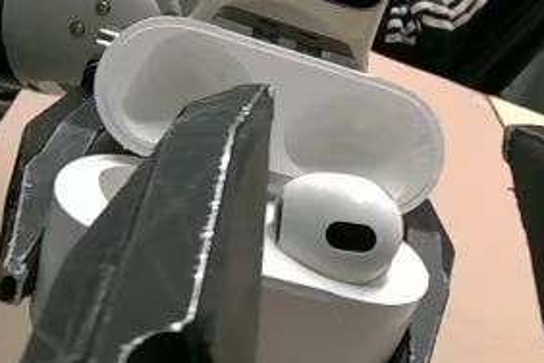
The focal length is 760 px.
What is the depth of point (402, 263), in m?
0.12
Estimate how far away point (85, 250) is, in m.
0.06
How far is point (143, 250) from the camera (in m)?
0.06
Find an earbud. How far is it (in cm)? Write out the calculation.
Position in the image: (340, 226)
Endpoints: (280, 194), (396, 252)
Size in the image = sqrt((396 - 280)^2 + (252 - 194)^2) = 130 px
Real size ≈ 1.9 cm
Distance = focal length * real size / size in the image = 760 * 1.9 / 130 = 11.1 cm
